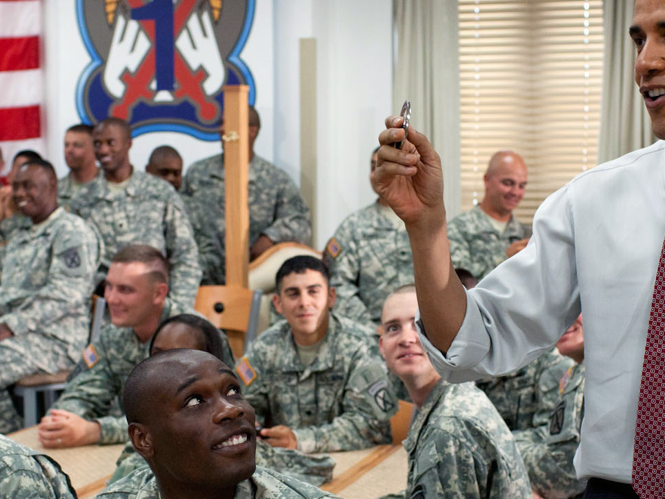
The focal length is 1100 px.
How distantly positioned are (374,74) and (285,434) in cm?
377

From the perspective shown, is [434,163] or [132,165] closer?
[434,163]

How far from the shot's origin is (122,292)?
3.78 m

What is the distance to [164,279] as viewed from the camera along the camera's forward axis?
12.6 ft

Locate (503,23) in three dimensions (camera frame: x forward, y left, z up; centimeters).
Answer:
(657, -102, 135)

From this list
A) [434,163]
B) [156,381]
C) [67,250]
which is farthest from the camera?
[67,250]

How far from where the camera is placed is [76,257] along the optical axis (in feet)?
16.6

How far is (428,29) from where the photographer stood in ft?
21.5

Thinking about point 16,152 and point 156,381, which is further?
point 16,152

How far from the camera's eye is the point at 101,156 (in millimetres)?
5901

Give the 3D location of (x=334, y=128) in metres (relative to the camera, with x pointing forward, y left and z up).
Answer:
(6.73, -0.02, 0.74)

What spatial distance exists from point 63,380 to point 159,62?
2585 millimetres

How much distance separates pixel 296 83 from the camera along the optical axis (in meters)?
6.65

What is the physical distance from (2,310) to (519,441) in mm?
2964

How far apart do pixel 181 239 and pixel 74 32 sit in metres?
2.04

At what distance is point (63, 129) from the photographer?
7.15m

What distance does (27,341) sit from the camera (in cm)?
483

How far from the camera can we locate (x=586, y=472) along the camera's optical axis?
4.92ft

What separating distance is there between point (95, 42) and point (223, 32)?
2.83ft

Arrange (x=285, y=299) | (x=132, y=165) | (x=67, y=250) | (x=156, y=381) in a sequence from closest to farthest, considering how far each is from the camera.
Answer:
(x=156, y=381) → (x=285, y=299) → (x=67, y=250) → (x=132, y=165)

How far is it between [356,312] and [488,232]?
31.8 inches

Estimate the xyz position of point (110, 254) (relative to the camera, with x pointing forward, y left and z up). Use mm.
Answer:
(5798, 1168, -27)
